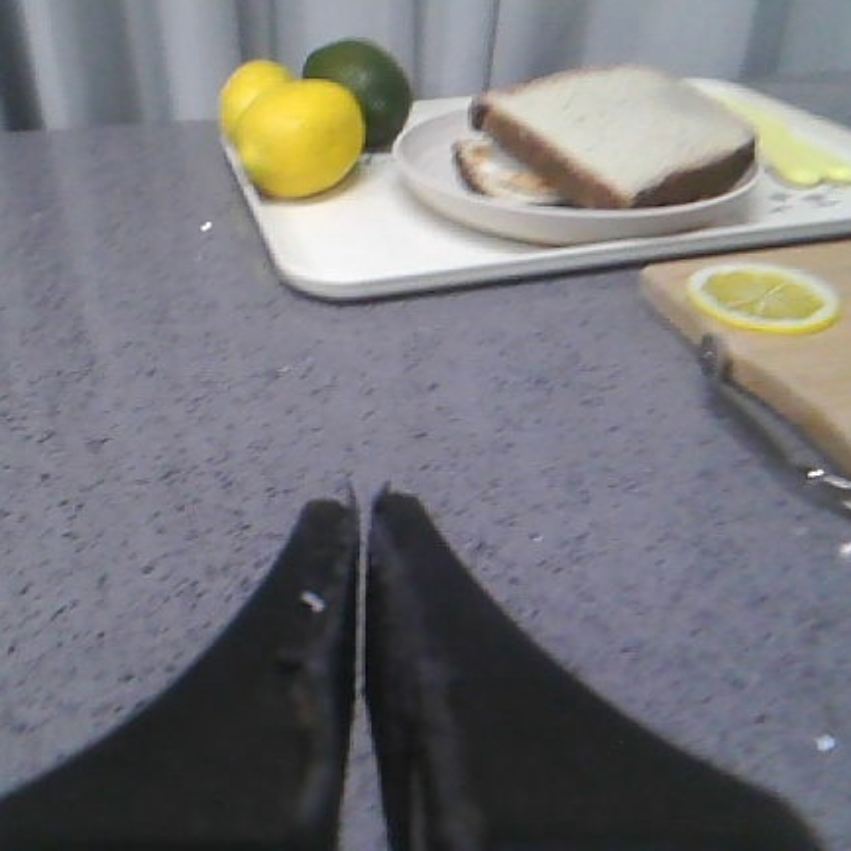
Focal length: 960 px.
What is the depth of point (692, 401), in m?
0.362
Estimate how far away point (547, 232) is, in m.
0.466
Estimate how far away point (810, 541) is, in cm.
29.5
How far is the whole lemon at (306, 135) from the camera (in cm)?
54.9
